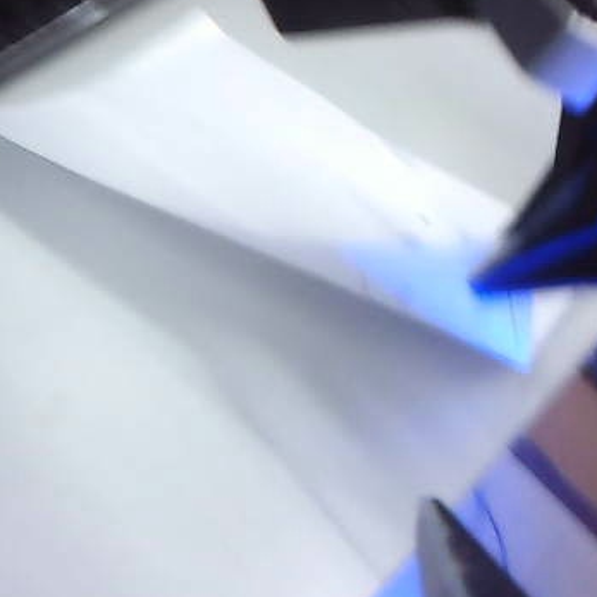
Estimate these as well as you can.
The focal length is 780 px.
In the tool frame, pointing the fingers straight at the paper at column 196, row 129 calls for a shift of 1.7 cm to the left and 11.7 cm down.
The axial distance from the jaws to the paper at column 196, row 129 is 37.4 cm.
